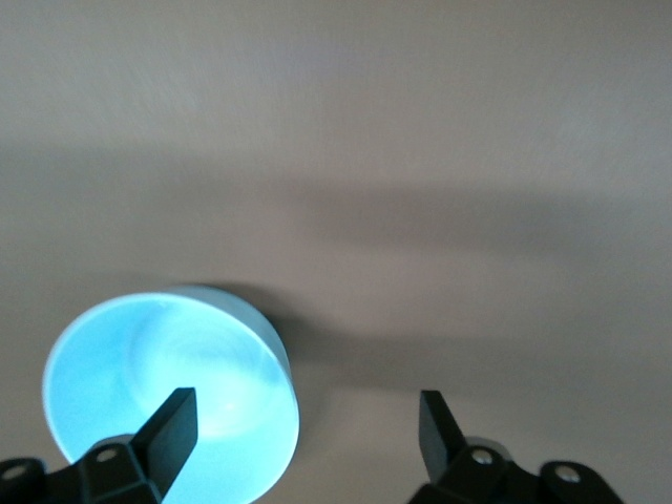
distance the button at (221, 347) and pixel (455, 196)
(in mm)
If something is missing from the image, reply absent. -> absent
What's the range from the camera to pixel (216, 245), in mm? -> About 214 mm.
How much distance separates the camera from pixel (88, 173), in mm? -> About 206 mm.
